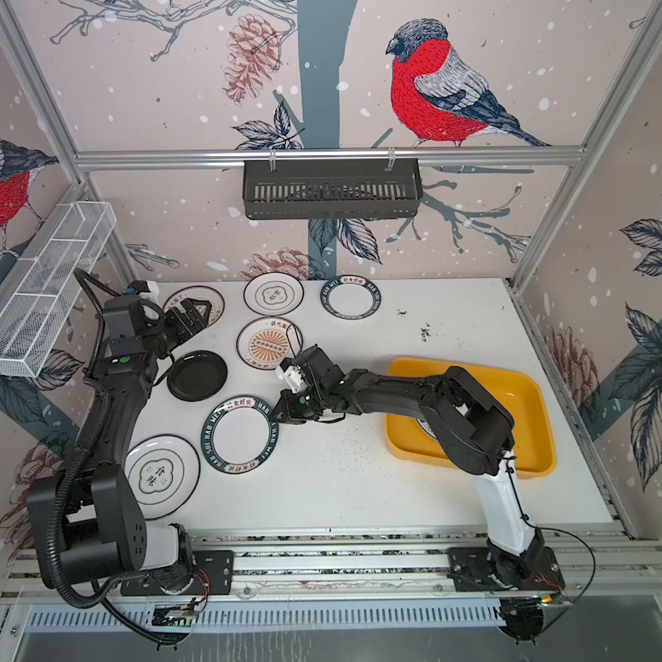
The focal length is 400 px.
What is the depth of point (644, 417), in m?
0.79
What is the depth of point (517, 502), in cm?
60.5
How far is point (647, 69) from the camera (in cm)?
78.8
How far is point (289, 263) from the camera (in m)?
1.22
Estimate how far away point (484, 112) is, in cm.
89.3
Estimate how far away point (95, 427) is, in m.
0.49
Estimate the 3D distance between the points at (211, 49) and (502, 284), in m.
1.00
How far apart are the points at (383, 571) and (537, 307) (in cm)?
85.1
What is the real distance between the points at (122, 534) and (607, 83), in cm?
117.1
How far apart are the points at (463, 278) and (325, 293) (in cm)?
43.9
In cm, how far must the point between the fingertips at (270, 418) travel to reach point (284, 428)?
4.6
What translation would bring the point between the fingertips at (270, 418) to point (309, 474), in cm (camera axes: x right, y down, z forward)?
8.9, 10.6, -5.7
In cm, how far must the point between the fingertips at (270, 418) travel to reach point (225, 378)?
16.5
